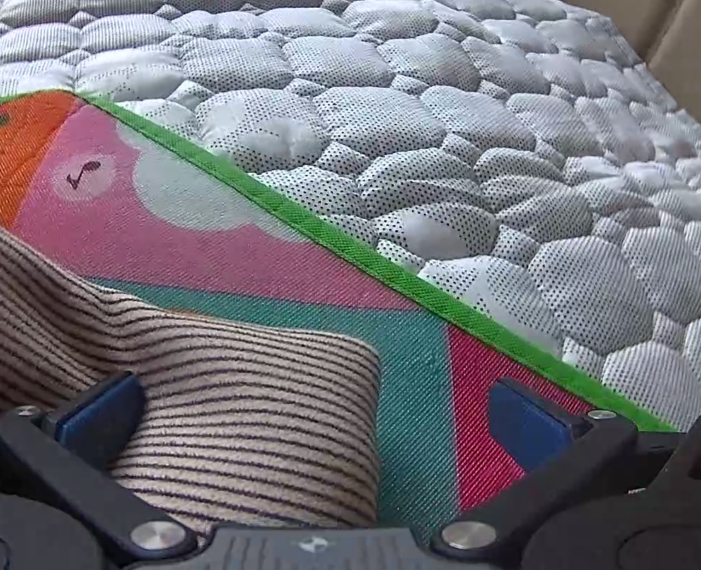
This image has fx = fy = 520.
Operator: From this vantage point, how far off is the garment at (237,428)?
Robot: 114 millimetres
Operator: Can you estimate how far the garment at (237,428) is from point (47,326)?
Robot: 55 millimetres
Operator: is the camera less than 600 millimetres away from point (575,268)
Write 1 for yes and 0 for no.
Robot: 1
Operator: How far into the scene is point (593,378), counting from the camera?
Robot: 212 millimetres
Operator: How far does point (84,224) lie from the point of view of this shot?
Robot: 204 millimetres
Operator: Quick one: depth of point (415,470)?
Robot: 179 millimetres
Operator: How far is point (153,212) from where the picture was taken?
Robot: 216 millimetres
